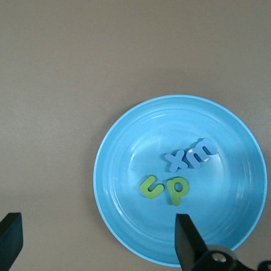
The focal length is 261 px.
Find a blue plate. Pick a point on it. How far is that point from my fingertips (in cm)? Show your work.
Where the fingertips would meet: at (98, 228), depth ≈ 16.4 cm
Blue plate: at (233, 201), depth ≈ 31.0 cm
Forward = object depth − fingertip depth = 31.0 − 16.4 = 14.6 cm
Right of the fingertips ≈ 15.3 cm
Down from the fingertips ≈ 2.3 cm
Distance = √(forward² + right² + down²) = √(14.6² + 15.3² + 2.3²) = 21.3 cm
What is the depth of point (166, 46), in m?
0.336
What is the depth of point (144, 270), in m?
0.322
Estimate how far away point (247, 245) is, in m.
0.316
